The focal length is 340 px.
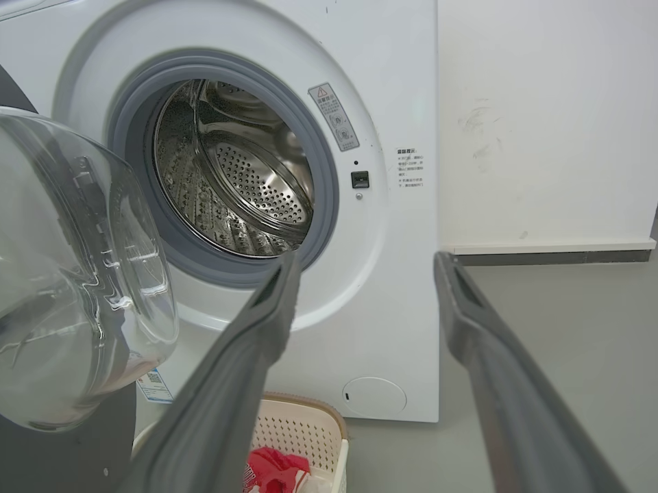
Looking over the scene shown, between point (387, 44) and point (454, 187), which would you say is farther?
point (454, 187)

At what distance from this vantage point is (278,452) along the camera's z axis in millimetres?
607

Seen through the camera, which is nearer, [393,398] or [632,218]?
[393,398]

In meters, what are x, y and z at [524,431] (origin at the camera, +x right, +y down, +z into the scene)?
(0.036, 0.034, 0.058)

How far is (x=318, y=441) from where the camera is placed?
0.57 m

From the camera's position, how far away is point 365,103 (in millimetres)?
376

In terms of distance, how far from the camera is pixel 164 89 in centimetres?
46.5

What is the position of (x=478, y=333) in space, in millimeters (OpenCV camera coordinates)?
(35, 21, 78)

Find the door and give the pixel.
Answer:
[40,259]

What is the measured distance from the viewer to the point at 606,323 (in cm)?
76.6

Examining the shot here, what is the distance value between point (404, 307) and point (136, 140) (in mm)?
464

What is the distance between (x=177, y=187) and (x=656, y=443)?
1.04 meters

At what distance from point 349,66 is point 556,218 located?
885 mm

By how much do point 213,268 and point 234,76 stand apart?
29.8 centimetres

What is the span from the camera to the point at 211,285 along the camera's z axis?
578mm

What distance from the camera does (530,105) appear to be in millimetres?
838

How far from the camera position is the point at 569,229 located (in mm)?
952
